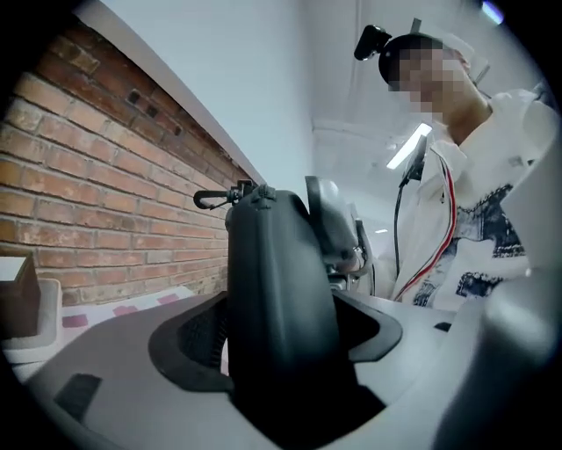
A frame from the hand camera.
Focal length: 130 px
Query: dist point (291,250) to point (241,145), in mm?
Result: roughly 587 mm
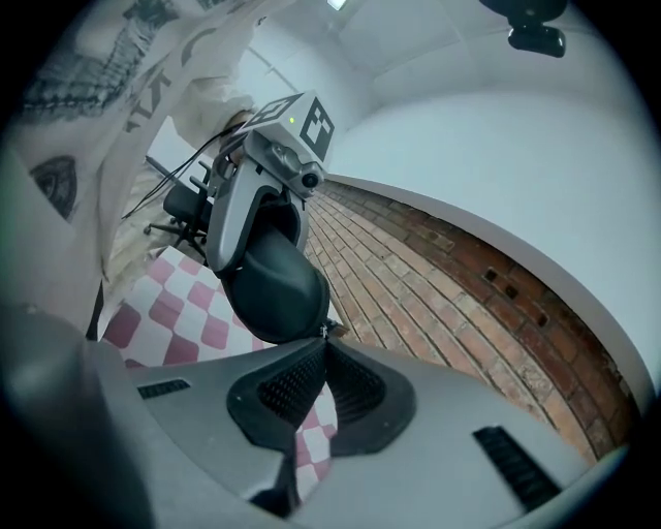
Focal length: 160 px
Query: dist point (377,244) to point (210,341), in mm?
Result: roughly 686 mm
